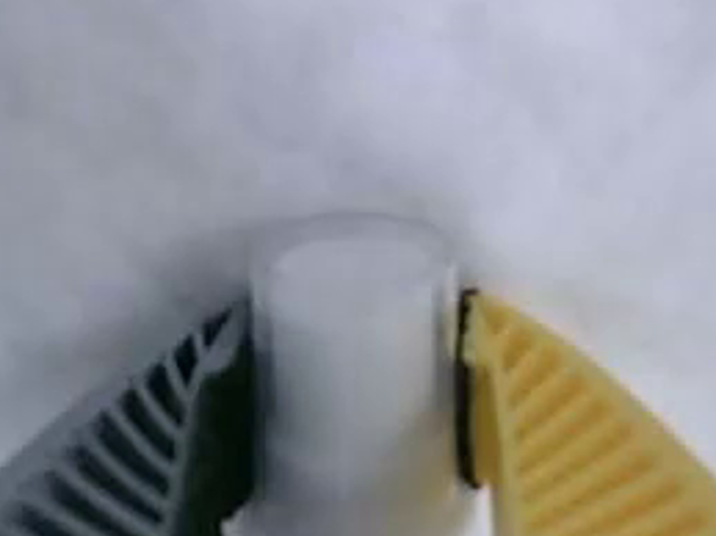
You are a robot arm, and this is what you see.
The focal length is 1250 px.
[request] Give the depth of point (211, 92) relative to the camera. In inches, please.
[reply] 5.0 inches.
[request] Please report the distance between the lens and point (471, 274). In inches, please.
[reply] 5.1 inches.
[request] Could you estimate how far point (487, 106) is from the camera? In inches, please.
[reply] 4.9 inches.
